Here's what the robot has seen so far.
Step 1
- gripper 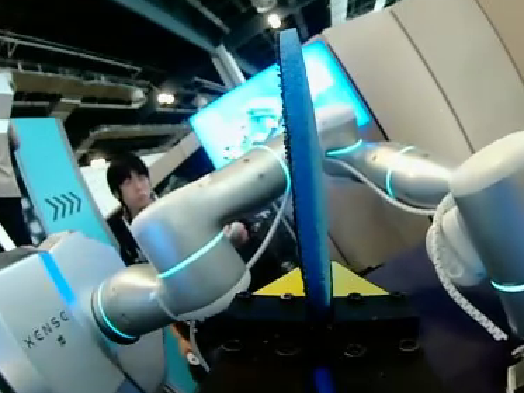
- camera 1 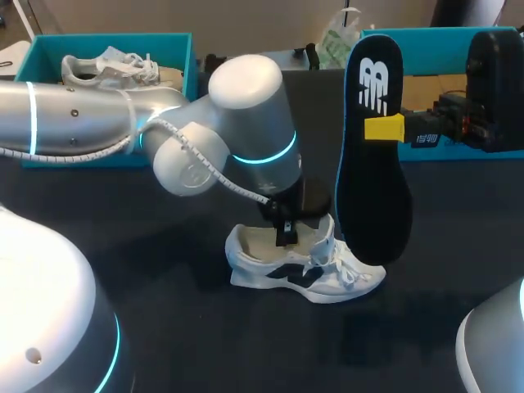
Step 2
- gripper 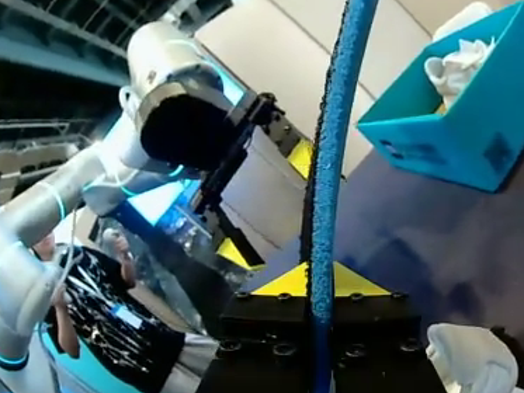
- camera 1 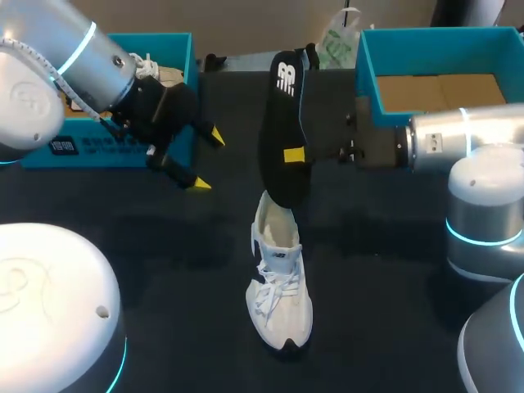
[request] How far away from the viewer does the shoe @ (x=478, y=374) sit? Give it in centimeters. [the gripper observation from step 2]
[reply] Around 12cm.
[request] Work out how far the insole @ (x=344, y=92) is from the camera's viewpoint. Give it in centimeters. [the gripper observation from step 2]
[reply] Around 7cm.
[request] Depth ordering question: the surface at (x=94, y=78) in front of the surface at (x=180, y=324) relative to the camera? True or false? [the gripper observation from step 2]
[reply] False.
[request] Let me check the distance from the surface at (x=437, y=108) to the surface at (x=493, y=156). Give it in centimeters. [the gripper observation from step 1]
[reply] Around 214cm.
